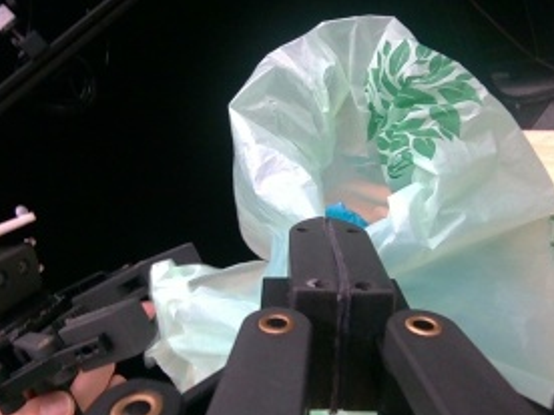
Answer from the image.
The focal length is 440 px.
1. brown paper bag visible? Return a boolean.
False
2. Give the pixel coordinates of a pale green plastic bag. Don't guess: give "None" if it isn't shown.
(x=418, y=181)
